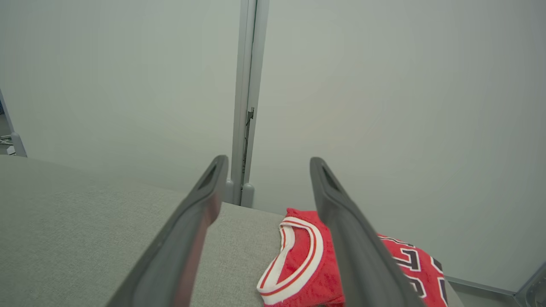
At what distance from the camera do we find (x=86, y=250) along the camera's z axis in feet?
0.897

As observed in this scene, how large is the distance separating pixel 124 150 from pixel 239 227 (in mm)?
635

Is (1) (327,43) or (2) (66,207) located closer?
(2) (66,207)

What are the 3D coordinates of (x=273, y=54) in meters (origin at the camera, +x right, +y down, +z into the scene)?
(0.003, -0.252, 0.552)

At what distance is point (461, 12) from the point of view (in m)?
0.446

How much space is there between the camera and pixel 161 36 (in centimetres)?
58.4

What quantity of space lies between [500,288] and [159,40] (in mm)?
1378

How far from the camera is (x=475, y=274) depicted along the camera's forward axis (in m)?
0.687

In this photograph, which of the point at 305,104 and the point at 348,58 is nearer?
the point at 348,58

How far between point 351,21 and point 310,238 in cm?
49.3

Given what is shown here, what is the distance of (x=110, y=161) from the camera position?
792 millimetres

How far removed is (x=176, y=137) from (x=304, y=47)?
0.487 meters

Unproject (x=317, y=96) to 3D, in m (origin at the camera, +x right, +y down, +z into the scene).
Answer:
(0.123, -0.147, 0.572)

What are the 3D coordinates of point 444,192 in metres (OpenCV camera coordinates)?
(0.512, 0.126, 0.608)

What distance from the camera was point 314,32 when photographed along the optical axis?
51.8 centimetres

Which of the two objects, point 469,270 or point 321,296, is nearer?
point 321,296

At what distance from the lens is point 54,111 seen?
0.763 metres

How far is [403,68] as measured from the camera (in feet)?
1.676

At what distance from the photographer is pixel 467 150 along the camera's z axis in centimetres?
55.3

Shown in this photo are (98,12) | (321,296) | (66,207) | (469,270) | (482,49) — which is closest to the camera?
(321,296)

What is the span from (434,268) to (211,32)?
2.168 ft

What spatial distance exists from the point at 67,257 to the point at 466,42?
0.841 meters

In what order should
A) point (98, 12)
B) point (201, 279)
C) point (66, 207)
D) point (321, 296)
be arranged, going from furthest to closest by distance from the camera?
point (98, 12), point (66, 207), point (201, 279), point (321, 296)
